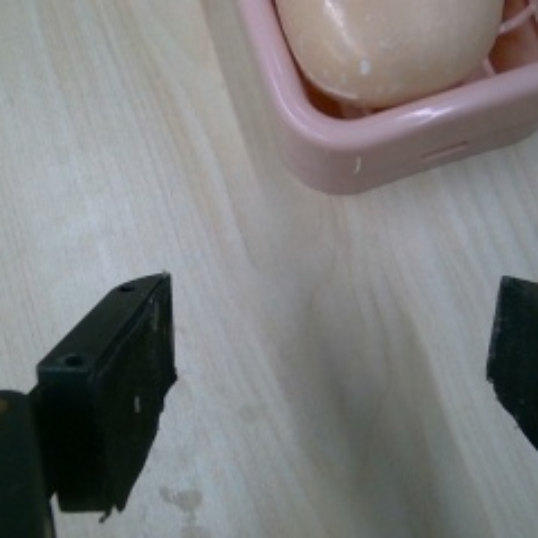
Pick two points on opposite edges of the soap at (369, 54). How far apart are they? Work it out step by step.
Actual size ~ 4.7 cm
Edge pixels: (294, 54), (487, 54)
Size in pixels = 487 - 294 = 193 px
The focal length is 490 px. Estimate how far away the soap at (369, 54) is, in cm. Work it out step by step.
Distance from the camera = focal length * actual size / size in pixels = 490 * 4.7 / 193 = 11.9 cm
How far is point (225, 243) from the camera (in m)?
0.153
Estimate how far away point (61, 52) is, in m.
0.168
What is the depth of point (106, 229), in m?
0.158
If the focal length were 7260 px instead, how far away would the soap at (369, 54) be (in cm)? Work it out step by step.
Distance from the camera = focal length * actual size / size in pixels = 7260 * 4.7 / 193 = 176.8 cm
